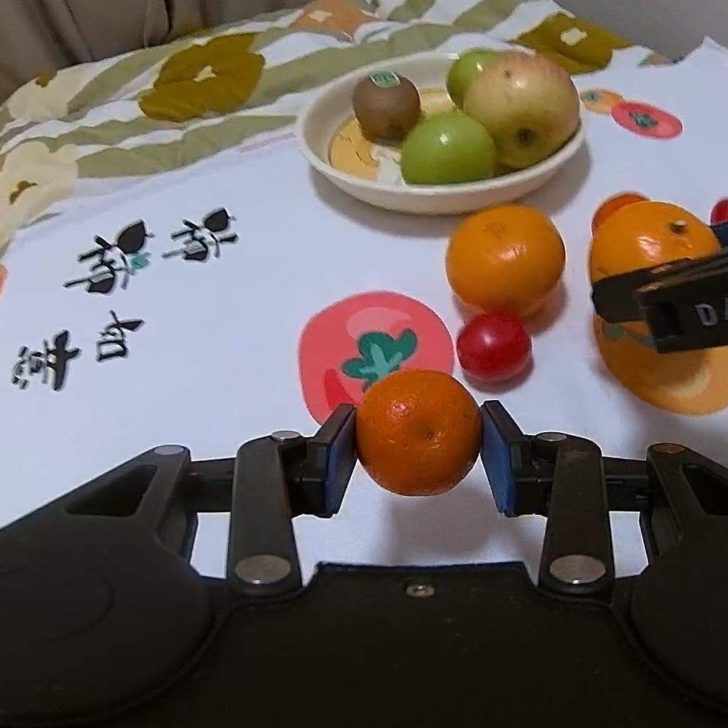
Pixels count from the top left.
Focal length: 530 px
Which one is more distant from the lens: the brown kiwi or the green apple @ <449, 146>? Answer in JSON.

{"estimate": "brown kiwi"}

Would the brown kiwi make it through a 2.8 centimetres-wide passage? Answer in JSON.

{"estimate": false}

For a 3.1 centimetres opening, is the green apple @ <449, 146> narrow enough? Answer in JSON.

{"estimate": false}

How far do you reckon the brown kiwi @ <386, 101> is from the green apple @ <449, 146> in centimeters? Answer in JSON.

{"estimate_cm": 9.3}

